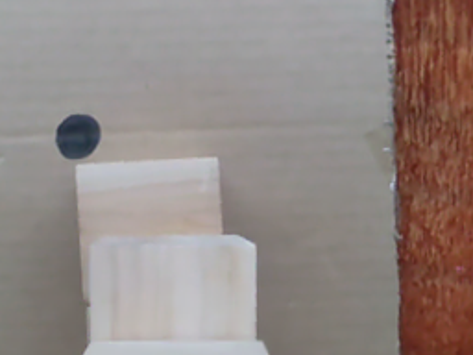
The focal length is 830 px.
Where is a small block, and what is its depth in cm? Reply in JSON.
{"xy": [172, 283], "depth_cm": 29.3}
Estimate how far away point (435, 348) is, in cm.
42.8
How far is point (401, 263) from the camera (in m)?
0.42
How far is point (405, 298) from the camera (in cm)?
42.6
